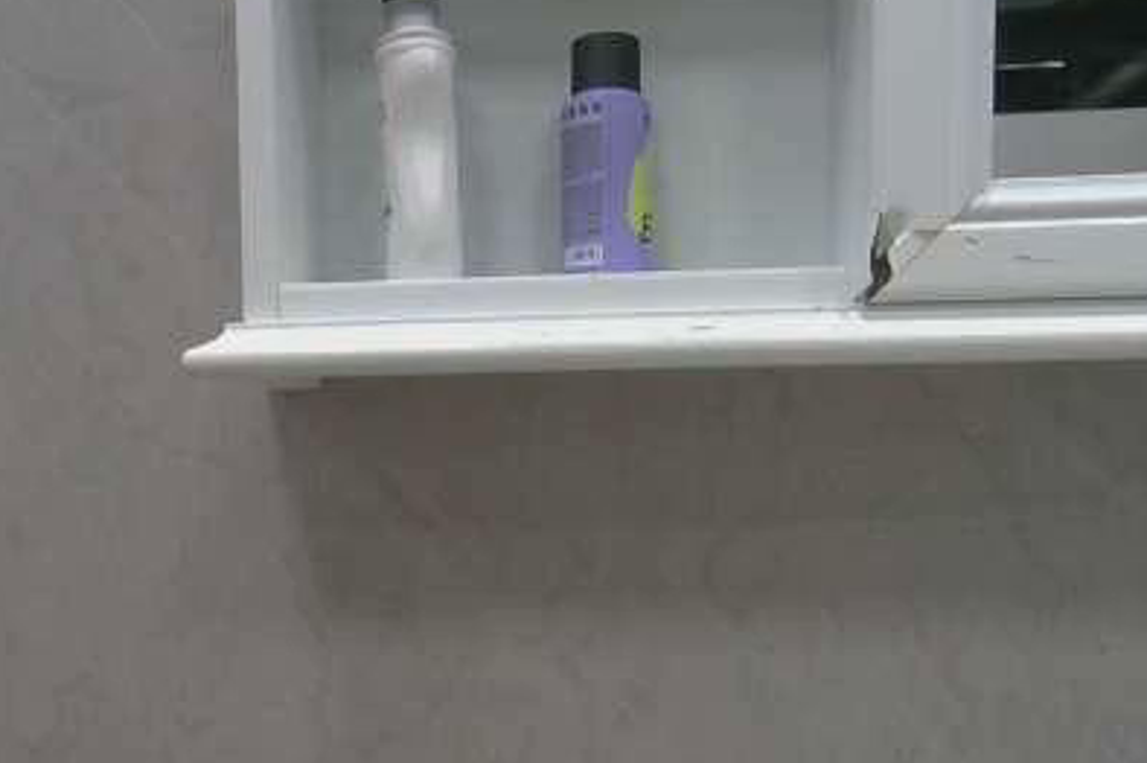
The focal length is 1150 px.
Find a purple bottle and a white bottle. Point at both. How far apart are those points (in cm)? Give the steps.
Purple bottle: at (606, 123), depth ~ 54.6 cm
White bottle: at (411, 50), depth ~ 53.9 cm
Gap across the image ~ 9.9 cm
Depth gap = 54.6 - 53.9 = 0.7 cm
Straight-line distance = sqrt(gap across the image**2 + depth gap**2) = sqrt(9.9**2 + 0.7**2) = 9.9 cm
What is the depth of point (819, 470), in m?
0.60
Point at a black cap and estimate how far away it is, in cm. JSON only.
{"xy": [606, 59], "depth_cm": 54.8}
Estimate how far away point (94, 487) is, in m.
0.66
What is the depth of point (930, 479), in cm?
59.2
